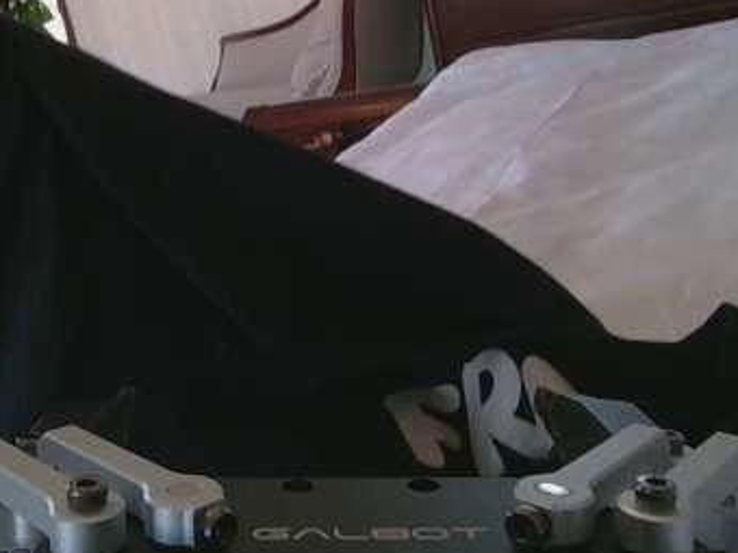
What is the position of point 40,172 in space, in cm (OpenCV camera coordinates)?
(-11.6, -3.7, 28.9)

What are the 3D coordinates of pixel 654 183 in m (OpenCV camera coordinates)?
(0.232, -0.078, 0.712)

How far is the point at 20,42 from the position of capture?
0.278m

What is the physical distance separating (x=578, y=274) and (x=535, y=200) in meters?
0.164

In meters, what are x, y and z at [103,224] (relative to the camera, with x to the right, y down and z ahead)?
(-0.095, -0.019, 0.297)

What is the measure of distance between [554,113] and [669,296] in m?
0.489

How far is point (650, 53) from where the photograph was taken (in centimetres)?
122.0

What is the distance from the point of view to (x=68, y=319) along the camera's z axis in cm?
29.5

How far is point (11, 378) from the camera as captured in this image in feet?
0.962

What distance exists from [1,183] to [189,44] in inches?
157.33

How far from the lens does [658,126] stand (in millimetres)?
863

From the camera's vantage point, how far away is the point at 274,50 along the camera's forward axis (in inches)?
147.78

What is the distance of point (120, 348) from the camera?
304 millimetres

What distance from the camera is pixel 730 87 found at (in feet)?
3.117

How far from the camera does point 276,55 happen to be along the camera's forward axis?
3751 millimetres
